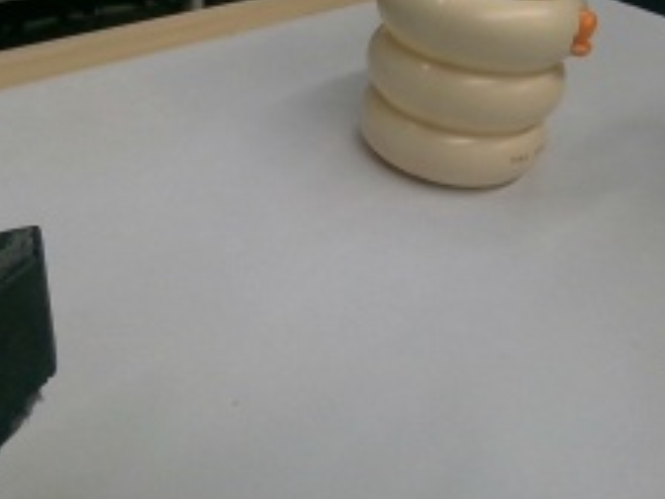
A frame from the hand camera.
**please estimate depth for the point at 230,99
In centimetres, please.**
I'd estimate 38.4cm.

**Tell me how far into the scene the point at 158,259 sits, measured from the camera. In centimetres, please.**
Close to 26.9cm.

**depth from camera for the point at 482,16
In centimetres, please.**
That's 27.9cm.

